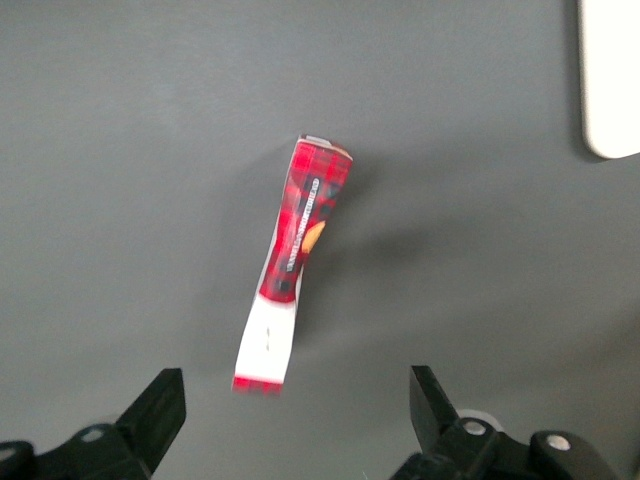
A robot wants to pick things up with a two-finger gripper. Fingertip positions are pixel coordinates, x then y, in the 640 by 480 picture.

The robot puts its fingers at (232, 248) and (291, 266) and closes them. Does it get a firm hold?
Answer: No

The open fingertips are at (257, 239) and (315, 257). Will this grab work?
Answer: Yes

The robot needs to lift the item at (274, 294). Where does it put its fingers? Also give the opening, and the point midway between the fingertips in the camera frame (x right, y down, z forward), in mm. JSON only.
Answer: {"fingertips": [[250, 260], [313, 275]], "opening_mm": 53, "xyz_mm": [-33, 19, 320]}

